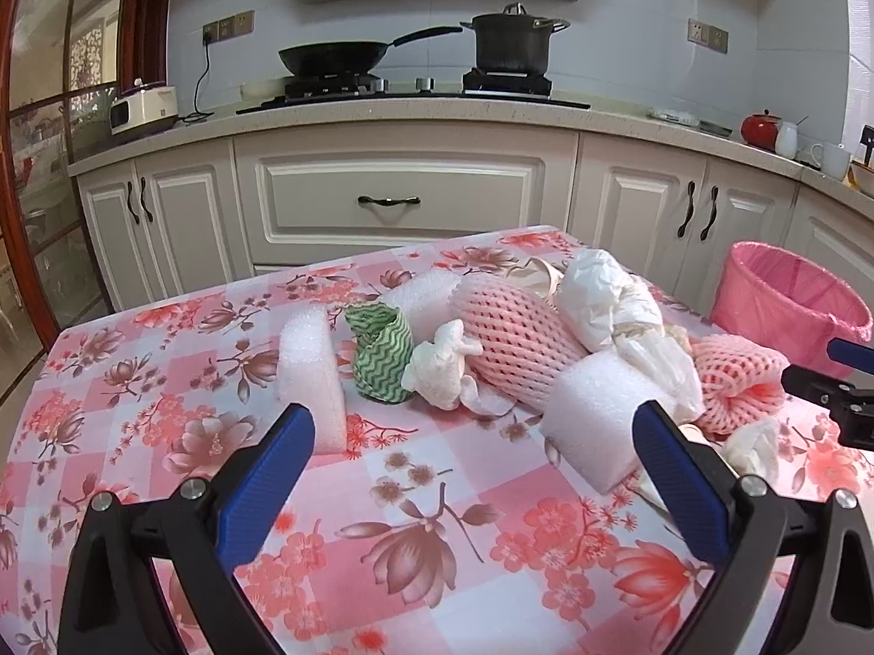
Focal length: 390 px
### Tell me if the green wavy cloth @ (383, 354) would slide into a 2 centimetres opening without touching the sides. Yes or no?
No

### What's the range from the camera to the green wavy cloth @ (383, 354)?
Approx. 26.0 centimetres

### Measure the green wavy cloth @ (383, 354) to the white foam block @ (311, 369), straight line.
Approx. 6.3 centimetres

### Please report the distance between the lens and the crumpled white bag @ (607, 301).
Approx. 24.8 centimetres

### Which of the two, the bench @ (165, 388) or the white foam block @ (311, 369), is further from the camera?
The bench

